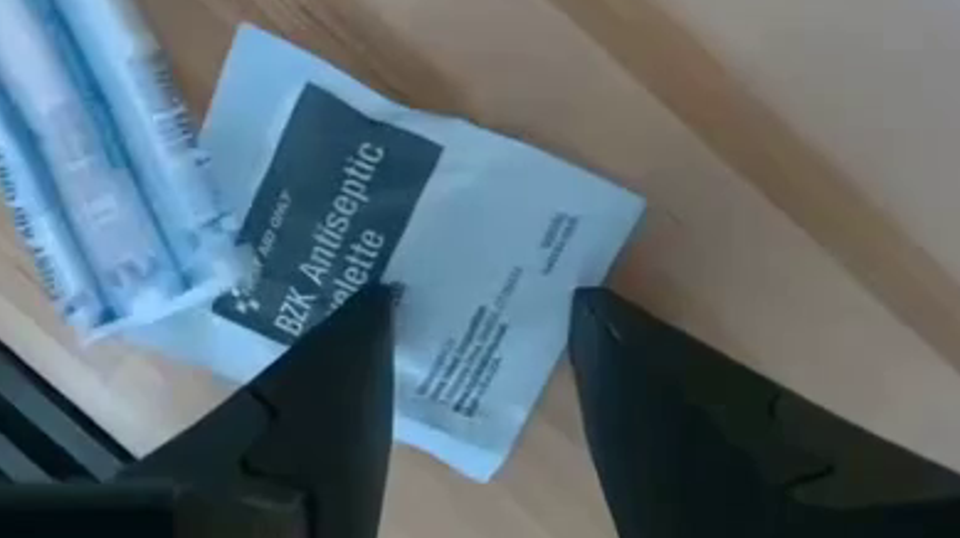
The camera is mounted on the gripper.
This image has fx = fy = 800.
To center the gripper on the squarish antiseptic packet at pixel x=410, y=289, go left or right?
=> Pretty sure it's left.
